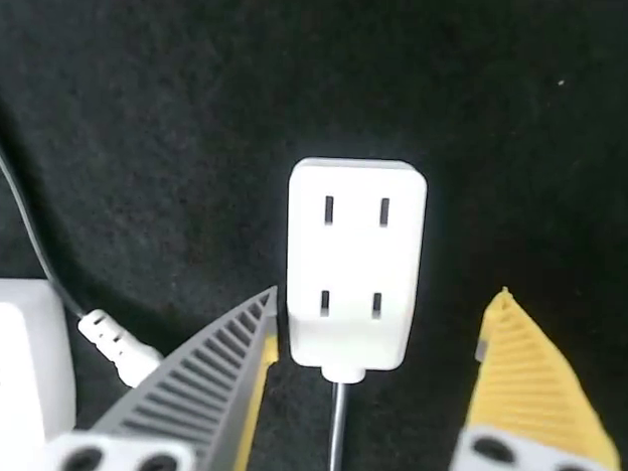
What's the straight distance from the white outlet block at (355, 261) over to the small white plug at (113, 343) (meters)? Format: JSON Answer: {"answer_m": 0.069}
Distance of the white outlet block at (355, 261) from camera < 0.2 m? Format: JSON Answer: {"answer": true}
I'd like the distance from the camera to the small white plug at (113, 343). (in meters) Format: JSON Answer: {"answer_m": 0.122}
Report the depth value at pixel (13, 337). (in meters) Format: JSON Answer: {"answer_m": 0.113}
Pixel (381, 88) is how far from the camera (meters)? Format: JSON Answer: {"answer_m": 0.115}
Between pixel (381, 88) and pixel (13, 337), what's the distance (meters)? Format: JSON Answer: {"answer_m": 0.111}
Find the distance between pixel (619, 179) and the camera. (in meters) Format: JSON Answer: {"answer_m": 0.118}
